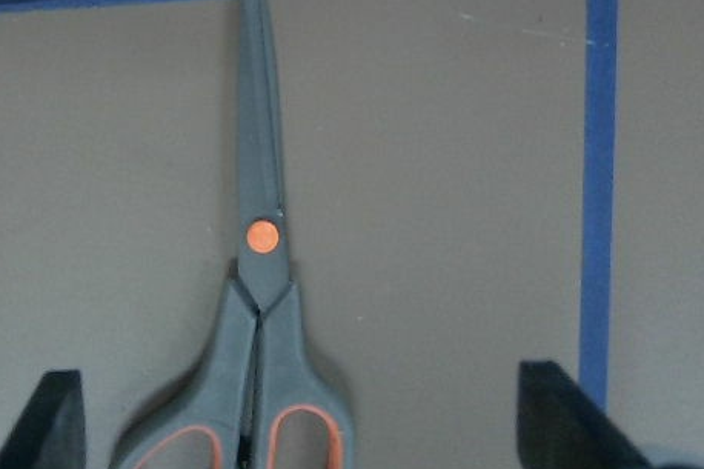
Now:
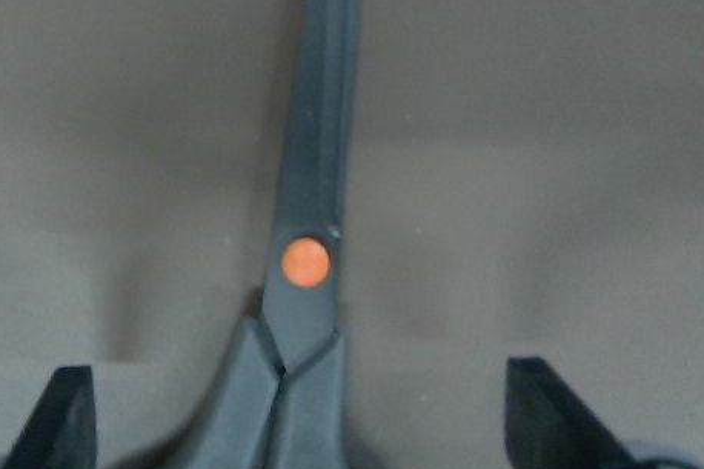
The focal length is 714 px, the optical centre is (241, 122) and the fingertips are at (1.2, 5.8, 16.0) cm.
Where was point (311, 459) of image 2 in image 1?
[285, 368]
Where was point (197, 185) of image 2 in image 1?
[182, 195]
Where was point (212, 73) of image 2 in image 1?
[181, 118]
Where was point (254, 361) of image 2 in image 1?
[238, 307]
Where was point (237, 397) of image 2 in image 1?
[230, 333]
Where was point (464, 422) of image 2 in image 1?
[391, 330]
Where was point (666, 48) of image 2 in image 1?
[488, 56]
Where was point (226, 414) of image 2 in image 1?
[224, 345]
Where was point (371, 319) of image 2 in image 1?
[315, 269]
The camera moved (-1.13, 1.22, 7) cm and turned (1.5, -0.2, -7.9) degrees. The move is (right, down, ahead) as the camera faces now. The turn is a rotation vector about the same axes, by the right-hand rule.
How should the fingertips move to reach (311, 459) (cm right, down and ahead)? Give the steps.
Same point in image 1: (285, 368)
Lens distortion: small
Without the rotation = (285, 368) rotated by (-1.5, 0.2, 7.9) degrees = (252, 393)
Shift in y = 393 - 459 = -66 px
Pixels from centre = 393 - 122 = 271 px
Depth = (focal length * move down - pixels from centre * move ahead) / shift = (714 * 1.22 - 271 * 7) / (-66) = (871.08 - 1897) / (-66) = -1025.92 / (-66) = 15.5 cm
Right of the camera = (x - centre x) * depth / focal length = (311 - 241) * 15.5 / 714 = 1.5 cm
Down from the camera = (y - centre y) * depth / focal length = (459 - 122) * 15.5 / 714 = 7.3 cm
Offset = (right, down, depth) - fingertips = (1.5, 7.3, 15.5) - (1.2, 5.8, 16.0) = (0.3, 1.5, -0.5) cm
Would the fingertips close on that exact spot? maybe
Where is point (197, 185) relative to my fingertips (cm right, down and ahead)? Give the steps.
Same point in image 1: (182, 195)
Lens distortion: small
Without the rotation = (182, 195) rotated by (-1.5, 0.2, 7.9) degrees = (174, 205)
Shift in x = 174 - 197 = -23 px
Pixels from centre = 174 - 241 = -67 px
Depth = (focal length * move right - pixels from centre * move ahead) / shift = (714 * (-1.13) - (-67) * 7) / (-23) = (-806.82 - (-469)) / (-23) = -337.82 / (-23) = 14.7 cm
Right of the camera = (x - centre x) * depth / focal length = (197 - 241) * 14.7 / 714 = -0.9 cm
Down from the camera = (y - centre y) * depth / focal length = (185 - 122) * 14.7 / 714 = 1.3 cm
Offset = (right, down, depth) - fingertips = (-0.9, 1.3, 14.7) - (1.2, 5.8, 16.0) = (-2.1, -4.5, -1.3) cm
Would the fingertips close on that exact spot? no
